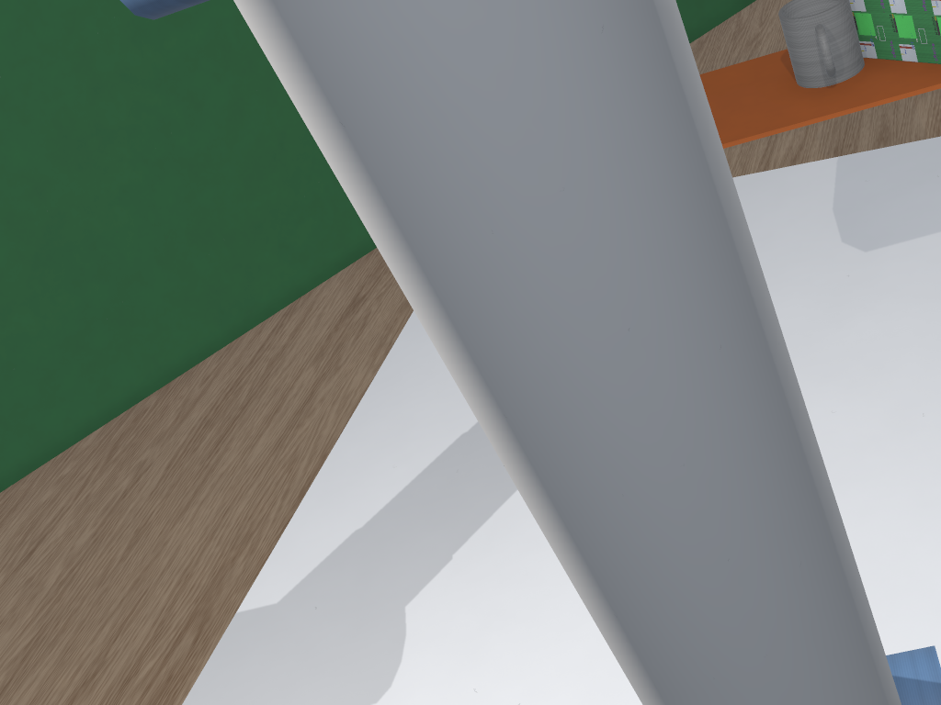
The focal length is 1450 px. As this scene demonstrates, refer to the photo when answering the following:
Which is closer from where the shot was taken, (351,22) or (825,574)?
(351,22)

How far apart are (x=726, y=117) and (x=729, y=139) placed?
63 mm

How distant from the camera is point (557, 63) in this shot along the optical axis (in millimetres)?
170

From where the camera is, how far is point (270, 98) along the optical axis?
3.34m

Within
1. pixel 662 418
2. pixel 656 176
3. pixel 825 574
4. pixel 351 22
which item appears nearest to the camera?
pixel 351 22

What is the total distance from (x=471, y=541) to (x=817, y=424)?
211mm

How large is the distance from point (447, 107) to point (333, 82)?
0.046 feet

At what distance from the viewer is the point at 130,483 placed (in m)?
2.98

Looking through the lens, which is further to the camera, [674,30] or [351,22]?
[674,30]

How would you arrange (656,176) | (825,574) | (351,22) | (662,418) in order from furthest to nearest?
(825,574) → (662,418) → (656,176) → (351,22)

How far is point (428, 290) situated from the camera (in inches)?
7.88

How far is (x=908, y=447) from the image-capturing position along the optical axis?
2.578 feet

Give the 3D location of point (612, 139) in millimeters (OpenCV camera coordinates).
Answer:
(18, -26, 180)

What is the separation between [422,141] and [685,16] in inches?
156.32

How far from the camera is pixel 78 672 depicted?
2.46 metres

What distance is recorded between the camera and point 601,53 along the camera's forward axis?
17.2 centimetres

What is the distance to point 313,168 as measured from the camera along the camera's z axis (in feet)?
11.28

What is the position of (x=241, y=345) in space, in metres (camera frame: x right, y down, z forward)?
(-0.533, -0.016, 3.372)

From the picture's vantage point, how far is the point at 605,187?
183 millimetres

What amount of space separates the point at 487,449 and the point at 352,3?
78.3 cm

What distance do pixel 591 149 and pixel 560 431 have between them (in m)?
0.05

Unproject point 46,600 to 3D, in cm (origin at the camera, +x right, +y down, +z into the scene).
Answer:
(-79.0, 46.3, 270.3)
